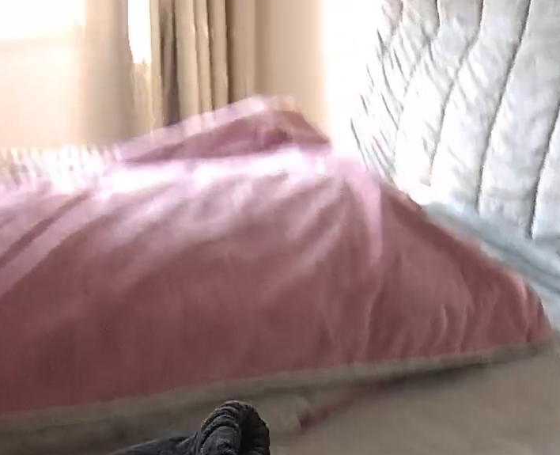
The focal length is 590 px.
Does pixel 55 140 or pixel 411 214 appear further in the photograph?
pixel 55 140

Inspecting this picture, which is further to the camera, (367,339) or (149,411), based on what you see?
(367,339)

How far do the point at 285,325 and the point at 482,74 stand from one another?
0.72 metres

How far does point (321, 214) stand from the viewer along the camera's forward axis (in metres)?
0.60

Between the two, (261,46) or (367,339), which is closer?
(367,339)

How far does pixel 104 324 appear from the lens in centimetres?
44.1

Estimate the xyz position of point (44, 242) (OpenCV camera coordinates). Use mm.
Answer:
(-201, 9, 481)

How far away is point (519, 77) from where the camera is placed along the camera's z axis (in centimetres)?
92.5

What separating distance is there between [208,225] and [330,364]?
6.60 inches

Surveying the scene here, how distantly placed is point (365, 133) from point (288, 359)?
0.91 metres

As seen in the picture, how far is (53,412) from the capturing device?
1.375ft

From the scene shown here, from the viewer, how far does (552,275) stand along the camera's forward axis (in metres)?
0.80

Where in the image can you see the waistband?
[232,430]

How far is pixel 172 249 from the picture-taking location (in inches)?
19.87

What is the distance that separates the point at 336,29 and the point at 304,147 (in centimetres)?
98.4

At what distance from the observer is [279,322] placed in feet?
1.64

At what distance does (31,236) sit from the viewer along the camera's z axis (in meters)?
0.49

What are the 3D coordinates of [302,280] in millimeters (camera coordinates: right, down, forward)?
(20, 47, 527)
